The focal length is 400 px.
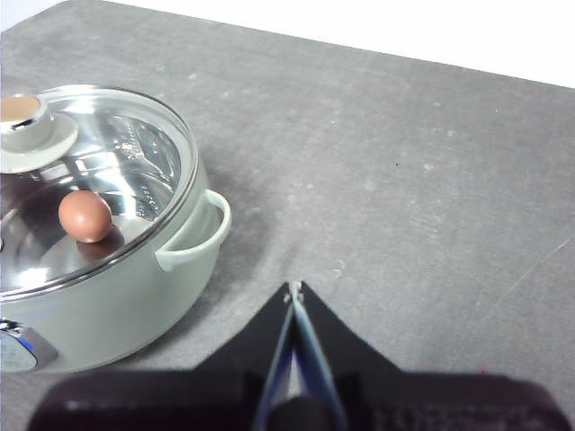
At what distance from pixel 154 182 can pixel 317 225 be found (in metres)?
0.185

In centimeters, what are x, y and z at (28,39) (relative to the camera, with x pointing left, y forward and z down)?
(50.9, 77.3, -33.4)

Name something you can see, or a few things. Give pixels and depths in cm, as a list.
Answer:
- brown egg (86, 215): 35.9 cm

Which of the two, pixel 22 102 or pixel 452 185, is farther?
pixel 452 185

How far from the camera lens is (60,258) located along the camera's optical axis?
401 mm

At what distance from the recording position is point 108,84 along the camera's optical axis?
66.4cm

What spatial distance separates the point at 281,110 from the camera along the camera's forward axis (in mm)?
615

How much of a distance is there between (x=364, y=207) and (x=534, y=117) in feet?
1.065

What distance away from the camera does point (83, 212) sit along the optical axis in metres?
0.358

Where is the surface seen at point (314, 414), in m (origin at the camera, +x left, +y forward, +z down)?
(-0.004, 0.090, 0.044)

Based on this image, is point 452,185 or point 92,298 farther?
point 452,185

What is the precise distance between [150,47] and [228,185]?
0.404 meters

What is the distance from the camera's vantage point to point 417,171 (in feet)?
1.723

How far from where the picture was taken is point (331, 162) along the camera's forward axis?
538 mm

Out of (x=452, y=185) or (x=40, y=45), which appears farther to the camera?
(x=40, y=45)

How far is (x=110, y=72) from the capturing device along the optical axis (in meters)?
0.689

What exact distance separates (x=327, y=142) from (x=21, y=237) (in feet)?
1.234

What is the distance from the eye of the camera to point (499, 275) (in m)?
0.420
